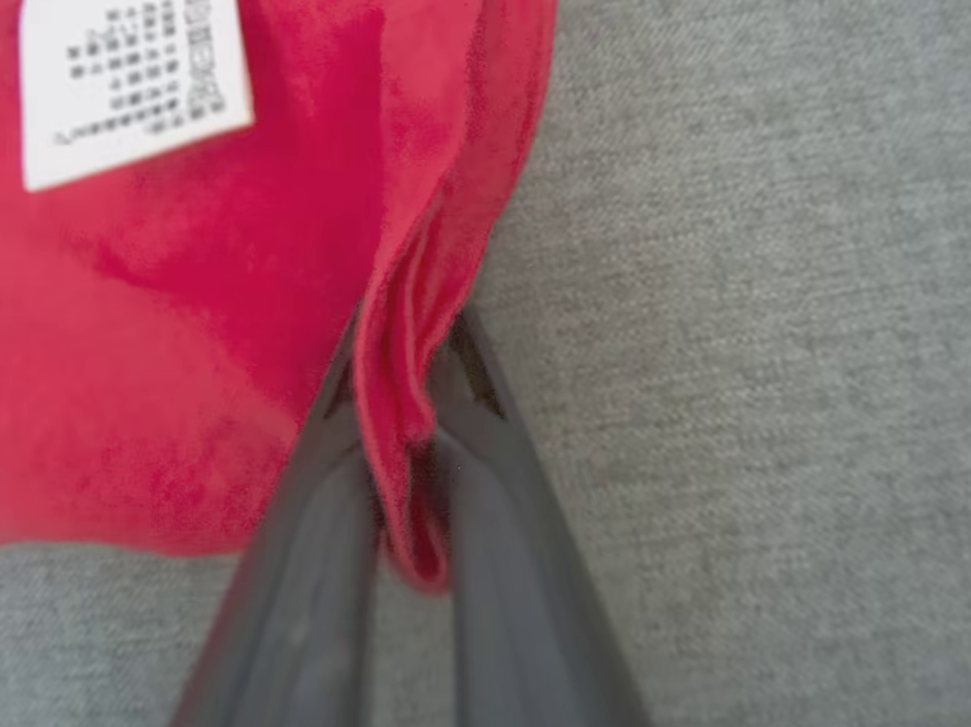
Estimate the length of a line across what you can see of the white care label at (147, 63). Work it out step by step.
True size ≈ 2.9 cm
Opposite edges: (22, 90), (242, 44)
Apparent size = sqrt((242 - 22)^2 + (90 - 44)^2) = 225 px
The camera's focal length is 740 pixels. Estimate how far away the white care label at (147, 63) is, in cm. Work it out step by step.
Distance from the camera = focal length * true size / apparent size = 740 * 2.9 / 225 = 9.5 cm
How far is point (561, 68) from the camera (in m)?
0.107
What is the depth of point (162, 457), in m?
0.103
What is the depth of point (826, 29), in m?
0.102
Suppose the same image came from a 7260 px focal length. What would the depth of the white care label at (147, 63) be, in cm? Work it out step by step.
Distance from the camera = focal length * true size / apparent size = 7260 * 2.9 / 225 = 93.6 cm
